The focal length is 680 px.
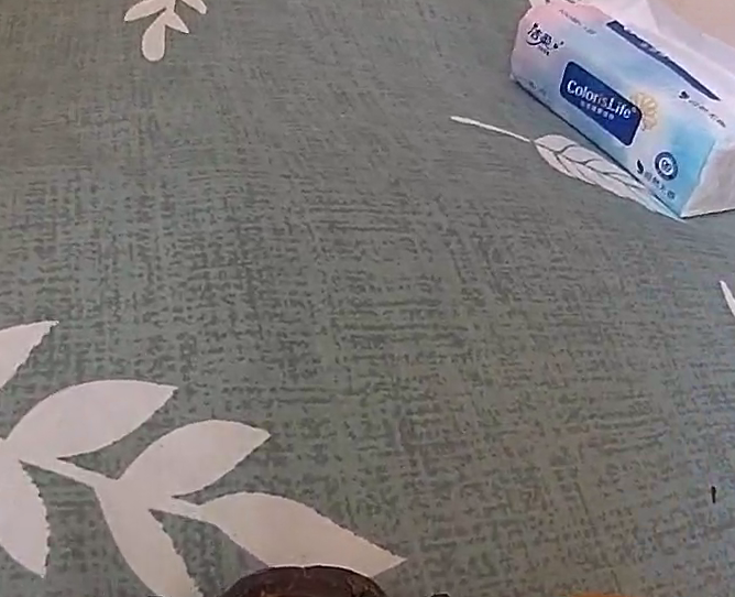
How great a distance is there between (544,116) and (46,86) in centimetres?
22.5

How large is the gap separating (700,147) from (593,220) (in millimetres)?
68

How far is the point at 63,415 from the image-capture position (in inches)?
5.45

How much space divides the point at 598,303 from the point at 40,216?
17.7 cm

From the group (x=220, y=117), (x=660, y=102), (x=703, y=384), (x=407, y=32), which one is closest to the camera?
(x=703, y=384)

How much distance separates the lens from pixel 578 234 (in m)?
0.245

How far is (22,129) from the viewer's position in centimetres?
21.2

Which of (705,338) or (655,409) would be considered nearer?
(655,409)

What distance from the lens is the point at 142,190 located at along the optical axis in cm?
19.9

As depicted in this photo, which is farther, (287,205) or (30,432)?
(287,205)

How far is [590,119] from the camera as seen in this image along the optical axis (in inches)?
12.27

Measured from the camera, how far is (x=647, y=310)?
0.227 metres

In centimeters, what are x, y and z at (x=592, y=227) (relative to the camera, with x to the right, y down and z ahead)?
(8.6, -3.0, 25.2)

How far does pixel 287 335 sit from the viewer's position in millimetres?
172

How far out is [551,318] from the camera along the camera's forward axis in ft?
0.679

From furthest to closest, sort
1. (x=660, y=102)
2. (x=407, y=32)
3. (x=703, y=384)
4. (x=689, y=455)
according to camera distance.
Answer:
(x=407, y=32) → (x=660, y=102) → (x=703, y=384) → (x=689, y=455)

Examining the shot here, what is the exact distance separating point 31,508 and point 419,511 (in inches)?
3.35

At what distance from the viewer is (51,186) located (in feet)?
0.628

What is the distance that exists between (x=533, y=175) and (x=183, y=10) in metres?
0.181

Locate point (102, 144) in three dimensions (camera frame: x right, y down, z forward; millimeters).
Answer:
(-86, -55, 212)

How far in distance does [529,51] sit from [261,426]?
0.261m

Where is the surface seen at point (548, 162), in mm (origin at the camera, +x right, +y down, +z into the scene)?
(77, -60, 281)

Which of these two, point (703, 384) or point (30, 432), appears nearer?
point (30, 432)
